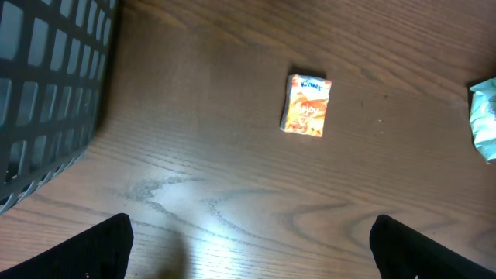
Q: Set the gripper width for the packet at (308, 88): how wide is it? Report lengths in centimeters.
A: Approx. 5.2 cm.
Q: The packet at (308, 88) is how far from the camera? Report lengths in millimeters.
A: Approx. 309 mm.
